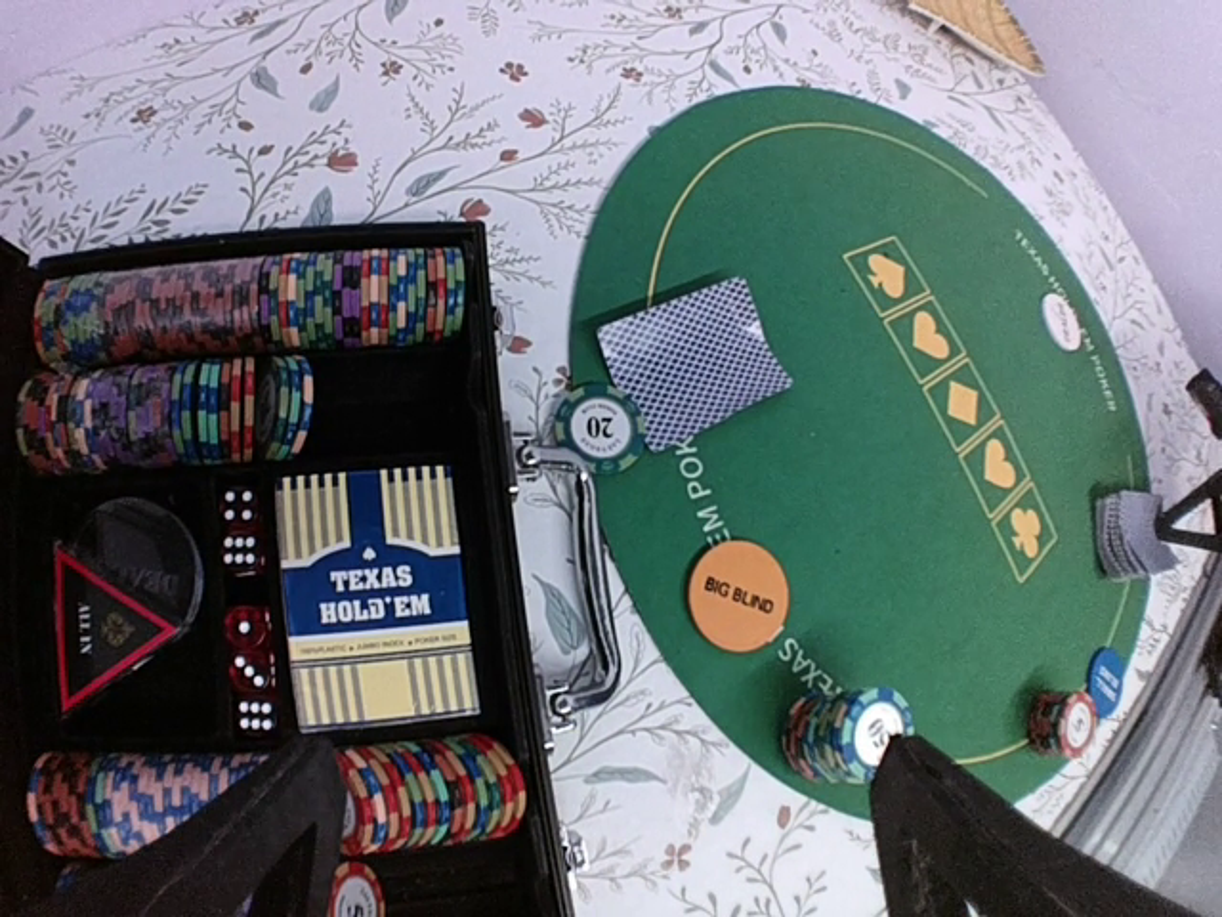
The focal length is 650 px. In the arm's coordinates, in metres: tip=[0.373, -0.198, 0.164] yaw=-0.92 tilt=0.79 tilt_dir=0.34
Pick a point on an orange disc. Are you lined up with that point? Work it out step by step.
Orange disc: pixel (736, 587)
Spot straight below the gripper: (502, 705)
Gap right in the image ≈ 0.105 m
Gap up in the image ≈ 0.045 m
Image right, in the arm's axes = (cos(yaw), sin(yaw)) = (cos(-0.92), sin(-0.92)) = (0.606, -0.796)
Image up, in the arm's axes = (-sin(yaw), cos(yaw)) = (0.796, 0.606)
Move = gap right × image right + gap up × image up = 0.105 × (0.606, -0.796) + 0.045 × (0.796, 0.606) = (0.099, -0.056) m
Goal = tip + move = (0.373, -0.198) + (0.099, -0.056) = (0.472, -0.254) m
Length of the move = √(0.099² + (-0.056)²) = 0.114 m
Lined up (within 0.02 m)? 0.114 ≥ 0.02, so no
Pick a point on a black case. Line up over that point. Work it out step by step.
Black case: pixel (417, 402)
Spot straight below the gripper: (502, 705)
Gap right in the image ≈ -0.034 m
Gap up in the image ≈ 0.112 m
Image right, in the arm's axes = (cos(yaw), sin(yaw)) = (cos(-0.92), sin(-0.92)) = (0.606, -0.796)
Image up, in the arm's axes = (-sin(yaw), cos(yaw)) = (0.796, 0.606)
Move = gap right × image right + gap up × image up = -0.034 × (0.606, -0.796) + 0.112 × (0.796, 0.606) = (0.069, 0.095) m
Goal = tip + move = (0.373, -0.198) + (0.069, 0.095) = (0.442, -0.103) m
Length of the move = √(0.069² + 0.095²) = 0.117 m
Lined up before moving (within 0.02 m)? 0.117 ≥ 0.02, so no
